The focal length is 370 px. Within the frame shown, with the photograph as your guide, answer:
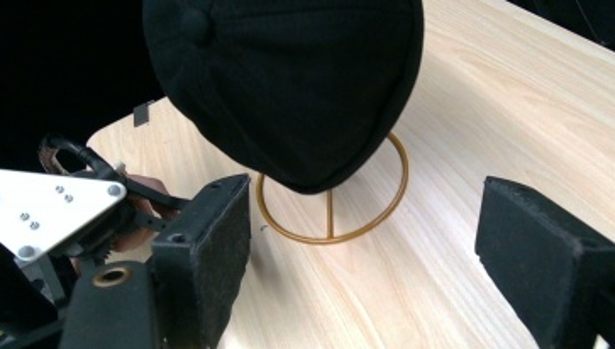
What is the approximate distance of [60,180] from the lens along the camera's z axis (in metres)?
0.22

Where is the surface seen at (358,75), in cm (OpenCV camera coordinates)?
(2.7, -5.3, 19.6)

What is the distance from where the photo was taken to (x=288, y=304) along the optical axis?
0.32 meters

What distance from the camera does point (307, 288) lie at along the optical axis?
319 millimetres

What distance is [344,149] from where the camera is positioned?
9.11 inches

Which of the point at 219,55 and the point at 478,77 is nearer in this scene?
the point at 219,55

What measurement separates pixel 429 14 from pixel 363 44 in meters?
0.38

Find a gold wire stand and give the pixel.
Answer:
(329, 229)

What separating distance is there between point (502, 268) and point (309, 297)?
245mm

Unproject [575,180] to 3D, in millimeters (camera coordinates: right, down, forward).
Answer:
(230, 5, 302)

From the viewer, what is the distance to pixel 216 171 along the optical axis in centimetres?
43.9

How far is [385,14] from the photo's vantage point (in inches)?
7.32

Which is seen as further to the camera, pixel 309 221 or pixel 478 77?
pixel 478 77

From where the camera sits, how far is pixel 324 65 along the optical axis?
0.18m

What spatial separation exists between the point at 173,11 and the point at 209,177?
10.60 inches

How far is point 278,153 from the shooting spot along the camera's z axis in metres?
0.22

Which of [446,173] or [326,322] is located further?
[446,173]

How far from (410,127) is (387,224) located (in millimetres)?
119
